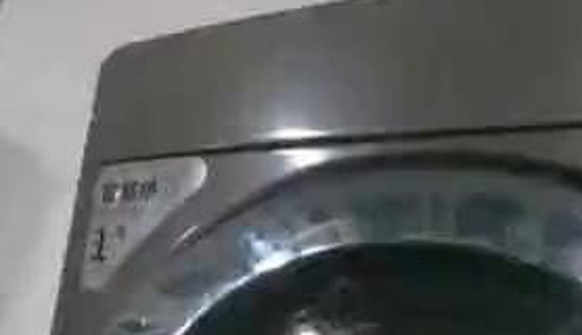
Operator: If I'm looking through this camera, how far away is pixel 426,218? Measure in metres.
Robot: Its depth is about 0.539 metres.
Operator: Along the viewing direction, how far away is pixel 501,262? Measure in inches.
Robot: Approximately 20.4 inches.
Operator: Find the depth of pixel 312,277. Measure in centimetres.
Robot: Approximately 56.4 centimetres.
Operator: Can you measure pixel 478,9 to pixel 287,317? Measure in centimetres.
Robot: Looks like 29.3 centimetres.
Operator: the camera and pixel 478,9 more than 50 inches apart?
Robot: nope
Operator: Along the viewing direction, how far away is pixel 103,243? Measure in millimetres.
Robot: Looks like 636 millimetres.
